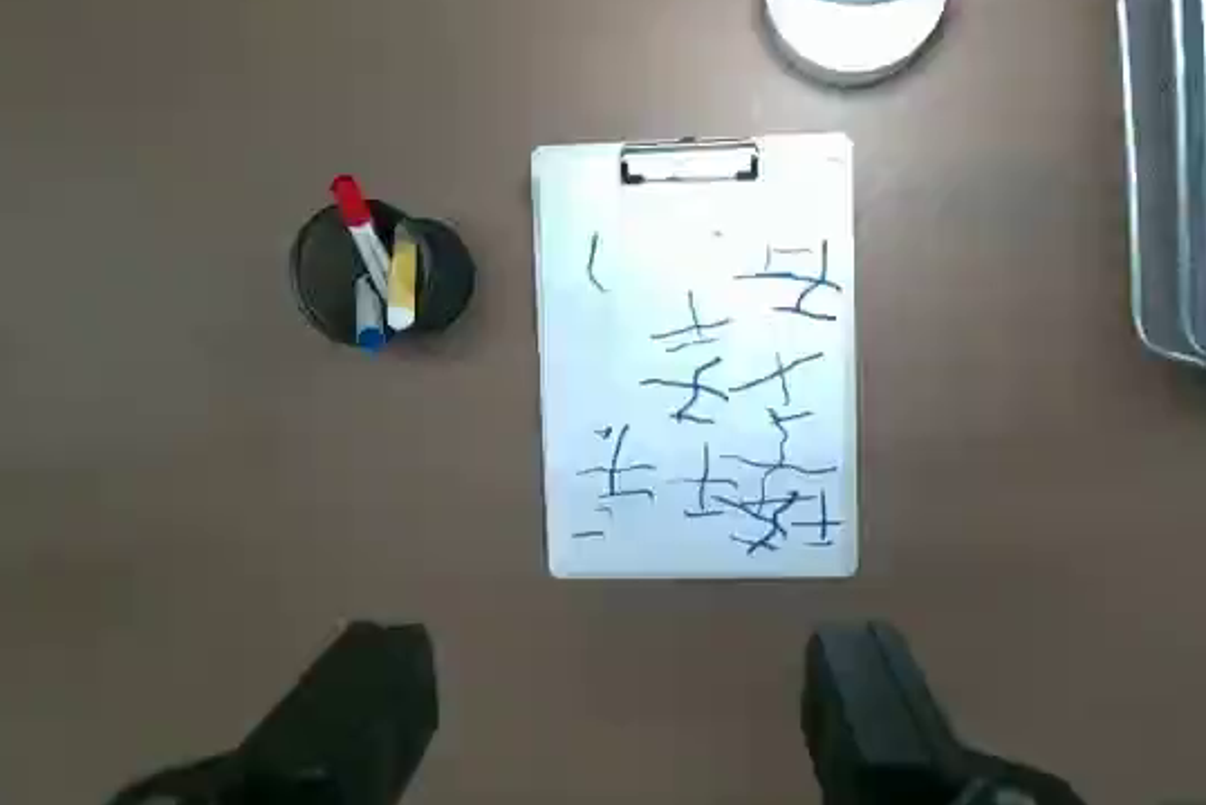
Prompt: Which side of the frame, left or right, holds the small black pen cup located at x=379, y=274?
Response: Left.

Prompt: If you trim the photo inward from its left edge, which gets cut off first, the blue pen located at x=370, y=324 or the metal clip located at x=691, y=160?
Response: The blue pen.

Prompt: If the small black pen cup located at x=379, y=274 and the metal clip located at x=691, y=160 were accidentally swapped, on which side of the metal clip located at x=691, y=160 would the small black pen cup located at x=379, y=274 then be, left or right?
Response: Right.

Prompt: Which side edge of the image is the blue pen located at x=370, y=324 not close to, left or right?
Response: Right.

